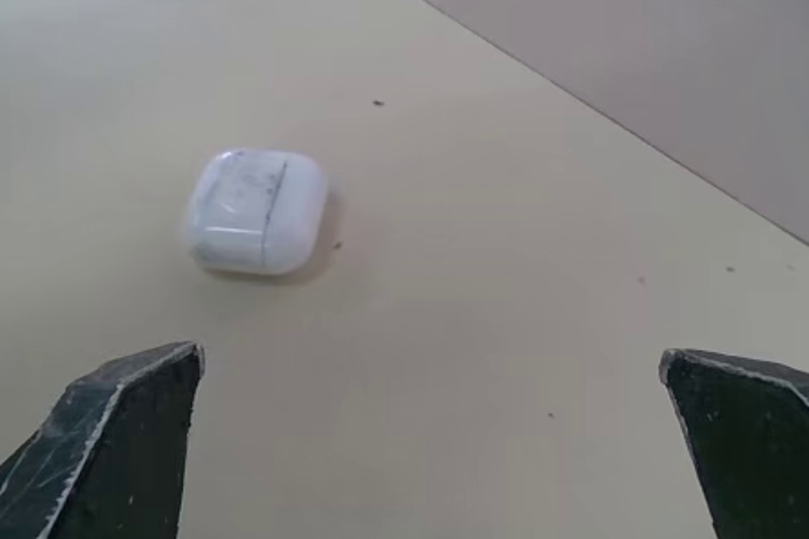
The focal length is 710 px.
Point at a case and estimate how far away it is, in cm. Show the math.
Location: (256, 211)
Opposite edges: (190, 202), (321, 221)
Span in the image = sqrt((321 - 190)^2 + (221 - 202)^2) = 132 px
Physical span: about 4.0 cm
Distance = focal length * physical span / span in the image = 710 * 4.0 / 132 = 21.5 cm
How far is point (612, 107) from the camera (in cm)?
30.6
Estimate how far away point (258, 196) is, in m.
0.217
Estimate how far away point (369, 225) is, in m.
0.230
